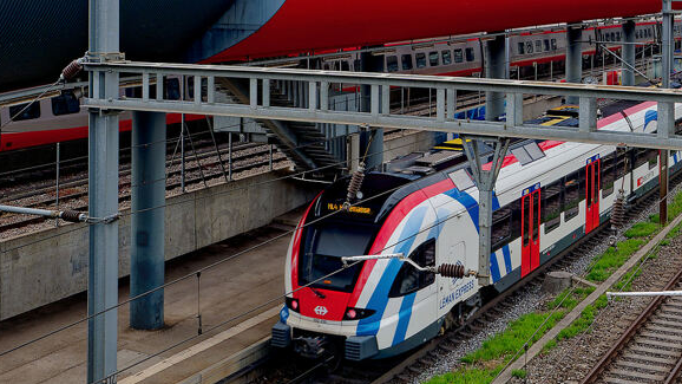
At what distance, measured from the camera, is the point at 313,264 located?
1646cm

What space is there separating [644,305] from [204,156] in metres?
12.8

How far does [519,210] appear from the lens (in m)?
19.8

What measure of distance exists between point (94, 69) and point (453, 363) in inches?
328

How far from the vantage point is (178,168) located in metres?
26.5

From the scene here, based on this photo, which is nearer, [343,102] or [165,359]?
[165,359]

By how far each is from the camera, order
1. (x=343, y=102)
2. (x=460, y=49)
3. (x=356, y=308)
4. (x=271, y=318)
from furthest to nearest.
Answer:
1. (x=460, y=49)
2. (x=343, y=102)
3. (x=271, y=318)
4. (x=356, y=308)

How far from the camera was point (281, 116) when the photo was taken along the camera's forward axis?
10739mm

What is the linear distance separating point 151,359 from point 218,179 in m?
9.46

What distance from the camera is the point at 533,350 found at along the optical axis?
1734 centimetres

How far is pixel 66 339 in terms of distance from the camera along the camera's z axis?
1770 centimetres

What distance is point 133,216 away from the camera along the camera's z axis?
1709 centimetres

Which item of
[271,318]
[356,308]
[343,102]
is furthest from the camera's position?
[343,102]

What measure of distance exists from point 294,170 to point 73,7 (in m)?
13.2

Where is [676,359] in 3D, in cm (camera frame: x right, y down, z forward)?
(547, 272, 1715)

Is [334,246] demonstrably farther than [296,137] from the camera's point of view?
No

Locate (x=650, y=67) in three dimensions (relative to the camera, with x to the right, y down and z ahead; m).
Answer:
(13.53, -5.40, 45.28)

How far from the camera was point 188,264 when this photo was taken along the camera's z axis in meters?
23.1

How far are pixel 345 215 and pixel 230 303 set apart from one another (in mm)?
4344

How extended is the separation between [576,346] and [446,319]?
221 cm

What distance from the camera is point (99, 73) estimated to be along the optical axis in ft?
37.2

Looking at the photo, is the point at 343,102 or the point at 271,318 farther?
the point at 343,102

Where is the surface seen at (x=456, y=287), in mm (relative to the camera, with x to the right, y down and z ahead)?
(1945, 1605, 17844)
